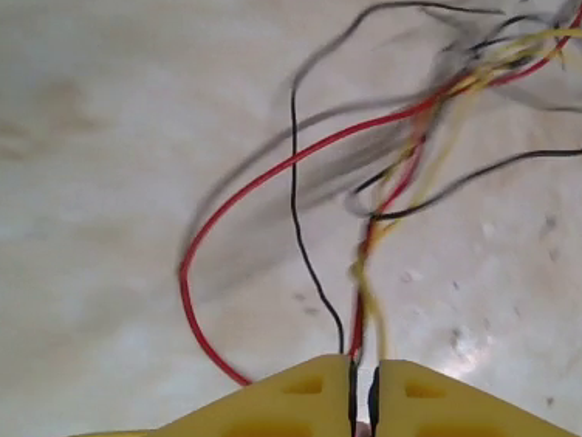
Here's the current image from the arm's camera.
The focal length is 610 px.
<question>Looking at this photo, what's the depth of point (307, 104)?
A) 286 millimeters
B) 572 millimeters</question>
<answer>A)</answer>
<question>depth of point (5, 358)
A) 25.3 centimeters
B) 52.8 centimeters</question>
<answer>A)</answer>
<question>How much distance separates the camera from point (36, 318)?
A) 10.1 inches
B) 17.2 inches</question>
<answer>A)</answer>
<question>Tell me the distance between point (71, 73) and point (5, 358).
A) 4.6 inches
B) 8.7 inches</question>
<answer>A)</answer>
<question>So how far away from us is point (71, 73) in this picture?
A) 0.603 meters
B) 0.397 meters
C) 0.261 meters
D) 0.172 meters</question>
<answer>C)</answer>
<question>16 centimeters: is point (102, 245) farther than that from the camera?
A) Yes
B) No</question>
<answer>A)</answer>
